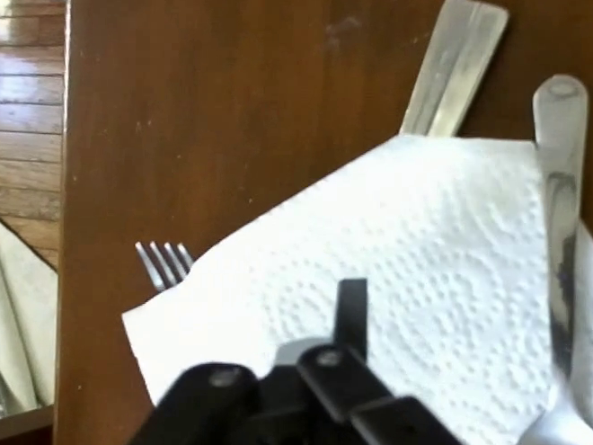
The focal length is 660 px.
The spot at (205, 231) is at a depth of 225 millimeters.
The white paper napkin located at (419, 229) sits 179 millimeters from the camera.
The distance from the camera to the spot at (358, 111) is 196 millimeters.
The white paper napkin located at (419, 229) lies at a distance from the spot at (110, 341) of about 128 millimeters.
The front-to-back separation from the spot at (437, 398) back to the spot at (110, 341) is 71 millimeters.
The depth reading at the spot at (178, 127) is 230 millimeters.
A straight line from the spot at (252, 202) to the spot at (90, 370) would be 94 millimeters long.
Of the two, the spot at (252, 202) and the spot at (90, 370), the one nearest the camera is the spot at (252, 202).
